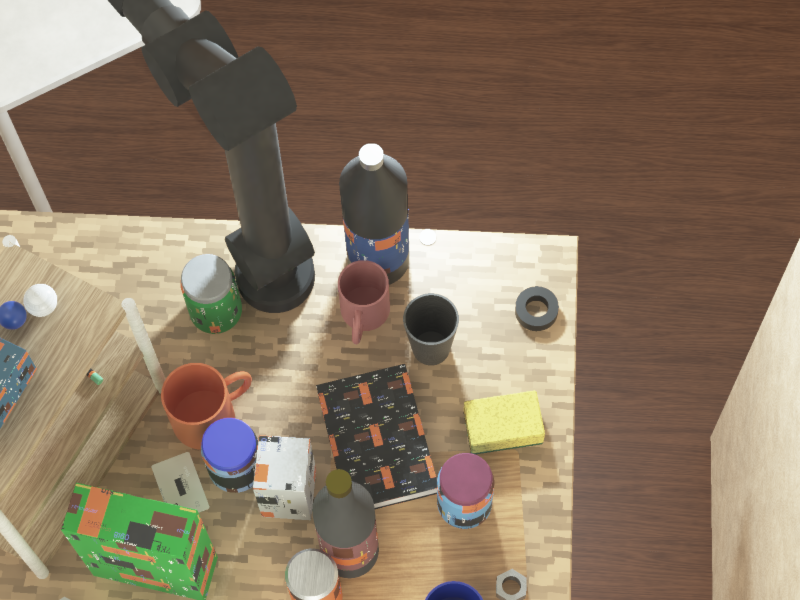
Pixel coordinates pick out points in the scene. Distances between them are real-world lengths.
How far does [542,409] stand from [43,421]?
68.6 cm

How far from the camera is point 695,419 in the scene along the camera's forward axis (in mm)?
3280

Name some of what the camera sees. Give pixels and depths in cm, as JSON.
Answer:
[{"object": "book", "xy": [379, 435], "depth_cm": 234.1}, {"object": "cup", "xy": [431, 327], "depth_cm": 241.3}]

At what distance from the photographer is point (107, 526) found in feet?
6.879

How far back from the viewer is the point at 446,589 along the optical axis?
2232mm

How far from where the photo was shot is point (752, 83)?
140.20 inches

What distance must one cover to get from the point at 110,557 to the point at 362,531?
319mm

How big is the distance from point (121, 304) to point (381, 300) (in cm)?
38.7

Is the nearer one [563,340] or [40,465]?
[40,465]

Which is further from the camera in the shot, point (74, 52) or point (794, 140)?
point (794, 140)

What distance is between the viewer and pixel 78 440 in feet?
7.253

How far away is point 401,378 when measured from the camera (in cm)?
237.2

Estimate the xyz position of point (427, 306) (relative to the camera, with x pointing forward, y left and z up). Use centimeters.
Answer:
(236.1, -3.7, -0.9)

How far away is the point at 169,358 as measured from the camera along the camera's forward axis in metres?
2.418

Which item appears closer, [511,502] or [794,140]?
[511,502]

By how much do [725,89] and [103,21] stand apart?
4.164 feet

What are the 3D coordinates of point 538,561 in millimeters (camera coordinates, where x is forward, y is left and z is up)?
(2296, -181, -342)

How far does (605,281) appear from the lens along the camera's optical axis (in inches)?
133.63
